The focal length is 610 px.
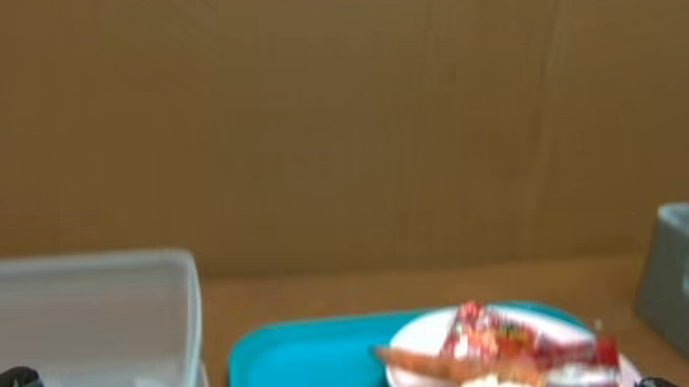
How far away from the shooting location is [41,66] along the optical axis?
21.47 inches

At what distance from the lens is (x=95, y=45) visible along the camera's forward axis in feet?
1.795

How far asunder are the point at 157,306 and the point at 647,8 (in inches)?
21.92

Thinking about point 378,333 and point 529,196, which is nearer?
point 378,333

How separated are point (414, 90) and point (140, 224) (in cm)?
30.9

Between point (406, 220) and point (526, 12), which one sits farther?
point (406, 220)

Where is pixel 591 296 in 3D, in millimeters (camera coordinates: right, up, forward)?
(250, -105, 615)

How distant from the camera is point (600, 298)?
0.611 m

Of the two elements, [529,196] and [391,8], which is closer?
[391,8]

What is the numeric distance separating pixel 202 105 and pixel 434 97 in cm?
23.2

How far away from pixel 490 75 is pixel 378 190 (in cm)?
16.5

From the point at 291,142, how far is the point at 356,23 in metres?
0.133

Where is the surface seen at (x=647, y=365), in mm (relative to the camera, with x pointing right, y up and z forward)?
(248, -142, 497)

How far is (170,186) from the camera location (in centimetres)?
60.5

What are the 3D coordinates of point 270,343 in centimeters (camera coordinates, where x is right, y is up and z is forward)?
(-6.2, -12.5, 50.7)

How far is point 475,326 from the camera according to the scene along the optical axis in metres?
0.497

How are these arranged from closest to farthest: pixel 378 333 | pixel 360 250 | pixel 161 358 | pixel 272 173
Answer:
pixel 161 358 < pixel 378 333 < pixel 272 173 < pixel 360 250

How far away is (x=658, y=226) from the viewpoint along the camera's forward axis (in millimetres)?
560

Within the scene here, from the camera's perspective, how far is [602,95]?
25.52 inches

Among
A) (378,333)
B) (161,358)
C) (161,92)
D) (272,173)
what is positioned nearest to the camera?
(161,358)

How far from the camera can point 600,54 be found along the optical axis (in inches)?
24.86

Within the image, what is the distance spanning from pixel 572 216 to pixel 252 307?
0.376 metres

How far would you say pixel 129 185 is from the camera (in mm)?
598
